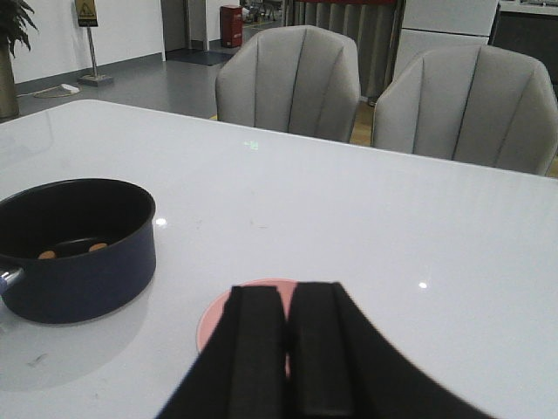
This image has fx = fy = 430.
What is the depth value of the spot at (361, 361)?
Estimated at 79 millimetres.
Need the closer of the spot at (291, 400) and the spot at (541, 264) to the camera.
The spot at (291, 400) is nearer.
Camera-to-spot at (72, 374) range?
About 390 millimetres.
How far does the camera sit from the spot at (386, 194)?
It's about 717 millimetres away.
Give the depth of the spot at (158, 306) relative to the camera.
Around 468 millimetres.
